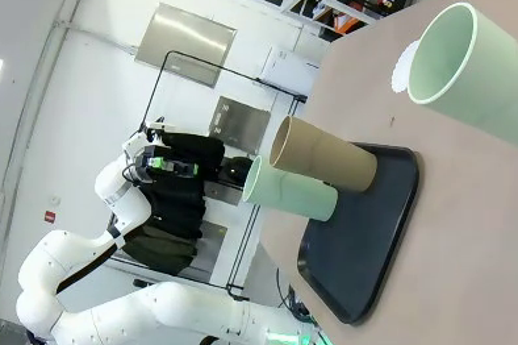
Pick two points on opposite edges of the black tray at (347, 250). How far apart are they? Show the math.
Real span ≈ 26.6 cm
Edge pixels: (326, 304), (387, 146)
Span in pixels = √((387 - 326)² + (304 - 146)²) = 169 px
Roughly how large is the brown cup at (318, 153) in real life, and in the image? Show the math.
Real span ≈ 16.9 cm
Edge pixels: (275, 139), (375, 171)
Span in pixels = √((375 - 275)² + (171 - 139)²) = 105 px
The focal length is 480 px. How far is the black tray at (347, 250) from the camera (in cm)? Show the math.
Depth = focal length × real span / span in pixels = 480 × 26.6 / 169 = 75.6 cm
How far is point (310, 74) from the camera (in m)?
4.287
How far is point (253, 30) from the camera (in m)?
4.225
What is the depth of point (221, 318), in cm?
111.7
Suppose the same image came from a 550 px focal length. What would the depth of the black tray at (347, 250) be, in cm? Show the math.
Depth = focal length × real span / span in pixels = 550 × 26.6 / 169 = 86.6 cm
